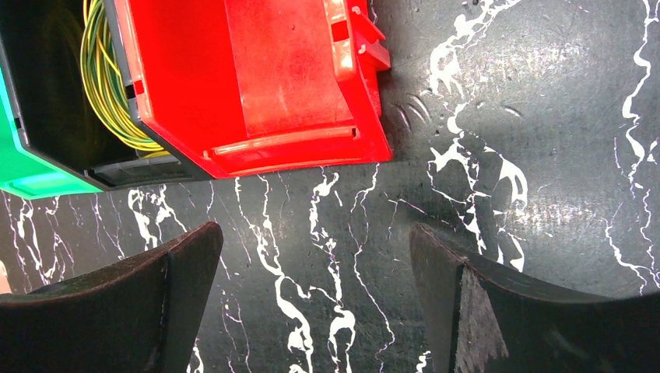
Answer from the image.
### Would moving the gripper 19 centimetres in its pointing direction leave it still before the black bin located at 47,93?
No

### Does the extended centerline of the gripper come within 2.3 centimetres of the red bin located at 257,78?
No

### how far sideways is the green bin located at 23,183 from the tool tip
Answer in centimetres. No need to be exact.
Left 27 centimetres

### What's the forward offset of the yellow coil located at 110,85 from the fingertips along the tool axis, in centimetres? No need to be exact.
16 centimetres

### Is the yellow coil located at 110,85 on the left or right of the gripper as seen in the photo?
Left

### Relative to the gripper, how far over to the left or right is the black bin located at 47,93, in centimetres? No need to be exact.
Left 19 centimetres

